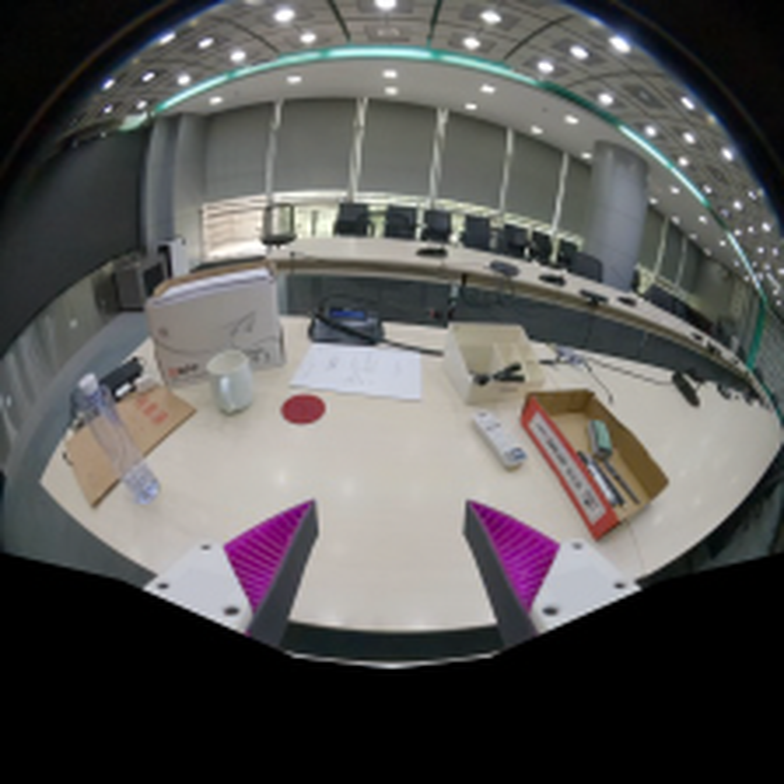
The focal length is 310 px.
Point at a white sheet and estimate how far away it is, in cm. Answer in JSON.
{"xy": [362, 369], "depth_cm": 73.7}
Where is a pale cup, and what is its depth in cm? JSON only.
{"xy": [232, 379], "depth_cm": 52.0}
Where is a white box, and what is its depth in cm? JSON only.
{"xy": [211, 323], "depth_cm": 56.3}
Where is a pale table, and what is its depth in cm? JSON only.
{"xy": [386, 474], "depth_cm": 49.6}
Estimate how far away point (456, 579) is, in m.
0.351
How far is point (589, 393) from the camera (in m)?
0.651
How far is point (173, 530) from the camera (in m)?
0.336
